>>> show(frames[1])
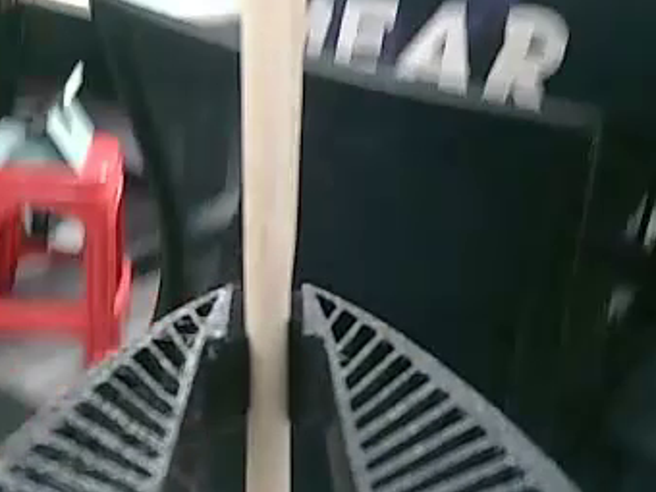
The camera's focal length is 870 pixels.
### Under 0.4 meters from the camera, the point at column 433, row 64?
No

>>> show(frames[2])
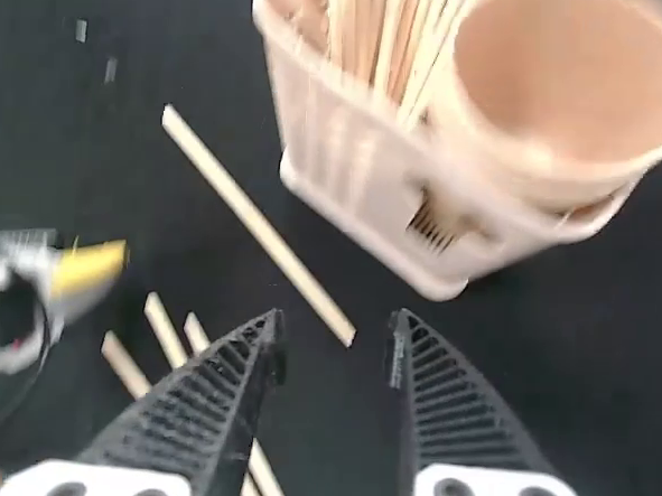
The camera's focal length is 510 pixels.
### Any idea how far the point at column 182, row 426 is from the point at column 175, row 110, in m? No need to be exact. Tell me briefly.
approx 0.27 meters

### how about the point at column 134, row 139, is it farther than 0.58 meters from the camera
No

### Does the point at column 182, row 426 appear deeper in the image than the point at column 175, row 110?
No

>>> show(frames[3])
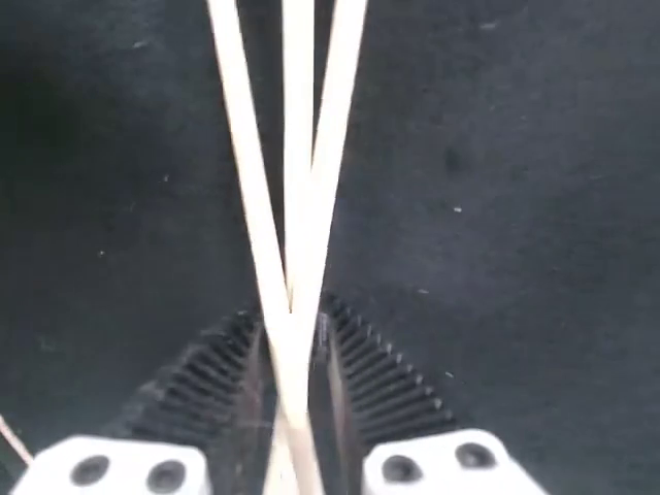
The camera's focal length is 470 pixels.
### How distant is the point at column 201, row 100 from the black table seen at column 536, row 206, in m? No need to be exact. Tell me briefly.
Estimated: 0.10 meters.

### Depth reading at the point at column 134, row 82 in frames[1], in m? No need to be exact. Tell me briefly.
Approximately 0.79 meters.

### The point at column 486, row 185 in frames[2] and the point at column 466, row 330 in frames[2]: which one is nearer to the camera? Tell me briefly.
the point at column 486, row 185 in frames[2]

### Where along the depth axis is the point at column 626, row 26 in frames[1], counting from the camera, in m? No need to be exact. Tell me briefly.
It's roughly 0.64 meters from the lens.

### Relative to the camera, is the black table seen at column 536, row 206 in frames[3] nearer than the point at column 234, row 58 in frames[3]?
No

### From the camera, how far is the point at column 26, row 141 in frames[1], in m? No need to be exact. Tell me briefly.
Roughly 1.68 meters.

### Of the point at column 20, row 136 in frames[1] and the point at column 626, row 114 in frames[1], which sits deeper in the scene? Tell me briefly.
It's the point at column 20, row 136 in frames[1].

